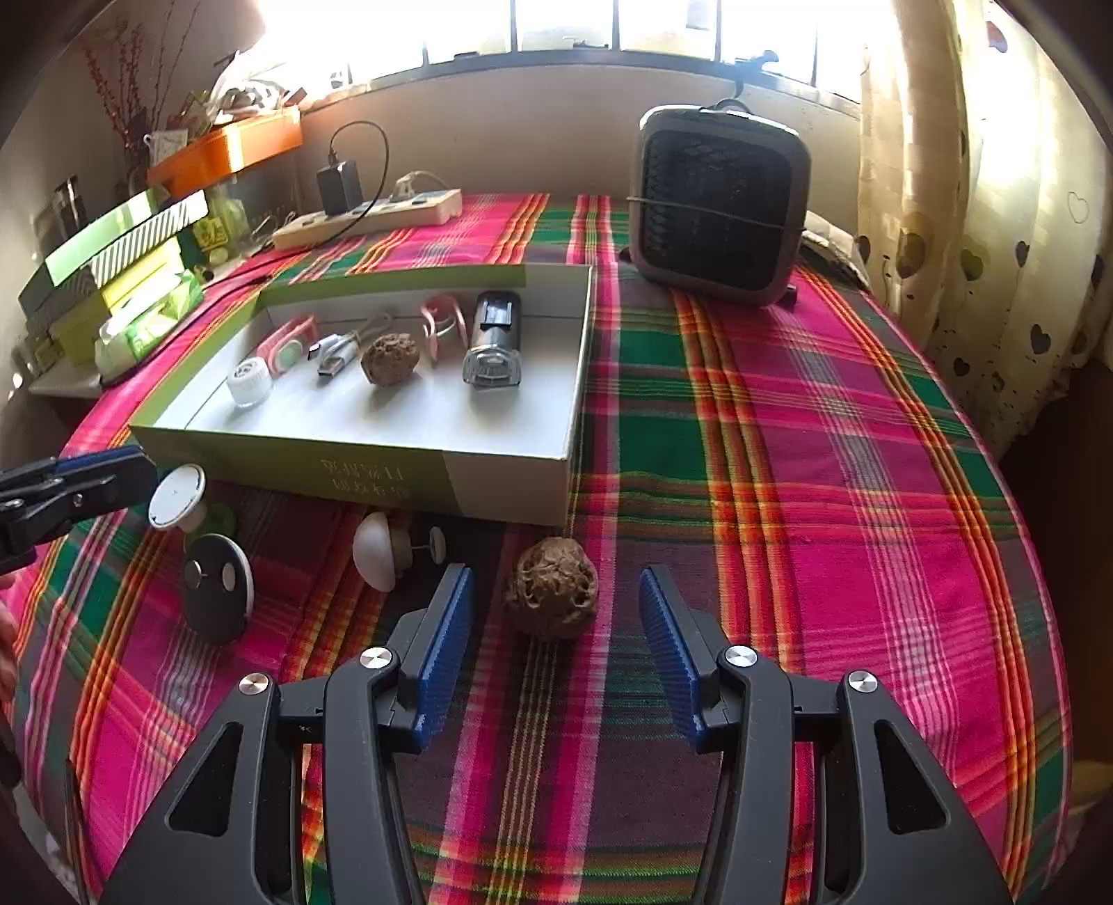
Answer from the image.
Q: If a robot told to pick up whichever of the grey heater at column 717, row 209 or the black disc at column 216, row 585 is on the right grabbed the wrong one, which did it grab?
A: the black disc
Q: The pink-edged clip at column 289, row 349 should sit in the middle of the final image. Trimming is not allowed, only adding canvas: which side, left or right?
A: left
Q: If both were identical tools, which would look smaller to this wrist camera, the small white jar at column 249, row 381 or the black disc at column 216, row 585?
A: the small white jar
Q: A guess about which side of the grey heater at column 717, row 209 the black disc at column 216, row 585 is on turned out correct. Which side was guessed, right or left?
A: left
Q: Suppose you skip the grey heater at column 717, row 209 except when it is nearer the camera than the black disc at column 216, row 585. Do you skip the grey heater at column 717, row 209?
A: yes
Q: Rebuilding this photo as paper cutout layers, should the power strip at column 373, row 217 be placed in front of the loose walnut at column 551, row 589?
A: no
